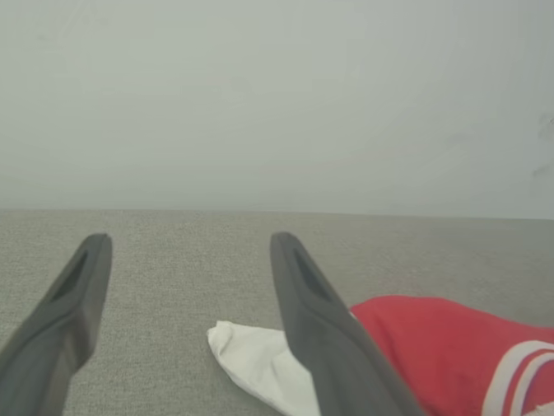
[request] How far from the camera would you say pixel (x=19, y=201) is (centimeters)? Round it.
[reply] roughly 54 cm
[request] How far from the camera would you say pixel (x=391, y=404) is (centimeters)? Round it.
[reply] roughly 6 cm
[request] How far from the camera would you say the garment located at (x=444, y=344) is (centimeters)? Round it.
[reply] roughly 25 cm
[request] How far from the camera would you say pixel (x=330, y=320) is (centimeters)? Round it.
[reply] roughly 8 cm
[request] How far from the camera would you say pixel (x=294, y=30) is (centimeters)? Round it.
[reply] roughly 56 cm
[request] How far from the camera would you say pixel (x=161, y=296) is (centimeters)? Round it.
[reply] roughly 30 cm
